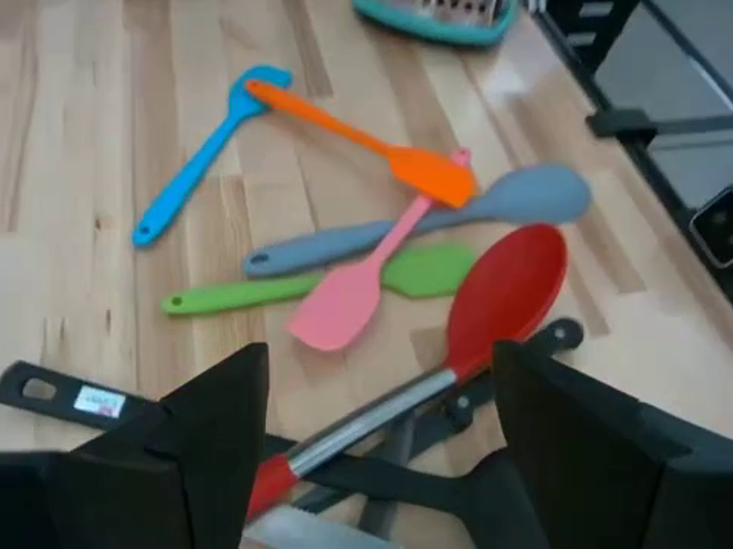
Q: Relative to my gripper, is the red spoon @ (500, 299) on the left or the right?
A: Right, no doubt.
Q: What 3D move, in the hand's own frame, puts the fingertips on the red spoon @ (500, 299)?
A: You'd move 0.087 m right, 0.061 m down and 0.187 m forward.
